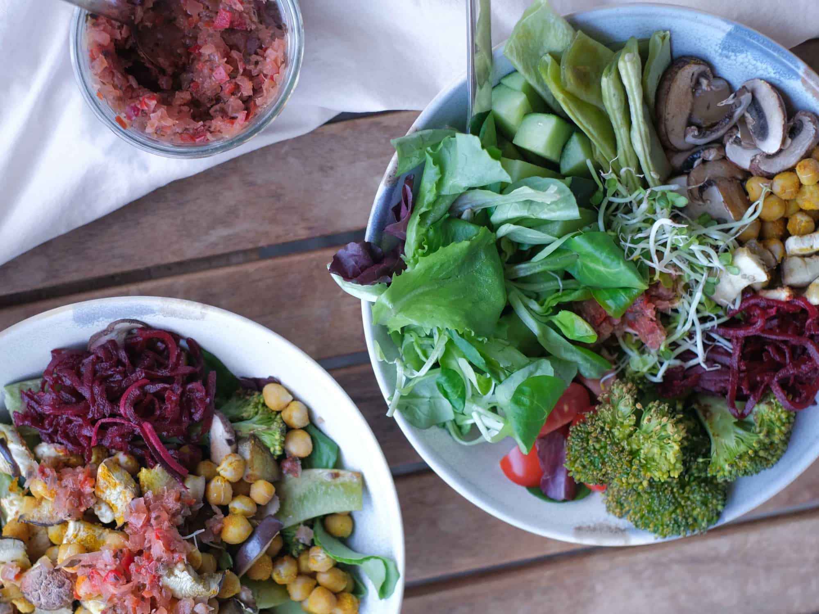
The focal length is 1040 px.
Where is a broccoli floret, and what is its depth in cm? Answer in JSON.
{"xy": [626, 440], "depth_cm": 42.9}
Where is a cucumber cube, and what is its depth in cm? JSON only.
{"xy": [543, 135], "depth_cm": 40.5}
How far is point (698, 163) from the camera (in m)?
0.428
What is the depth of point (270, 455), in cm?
45.0
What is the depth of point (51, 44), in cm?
44.3
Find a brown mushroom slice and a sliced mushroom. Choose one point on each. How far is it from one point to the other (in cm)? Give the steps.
Brown mushroom slice: pixel (765, 116), depth ≈ 41.3 cm
Sliced mushroom: pixel (695, 104), depth ≈ 41.8 cm
Difference across the image ≈ 2.7 cm
Depth difference = 41.8 − 41.3 = 0.5 cm
Straight-line distance = √(difference across the image² + depth difference²) = √(2.7² + 0.5²) = 2.7 cm
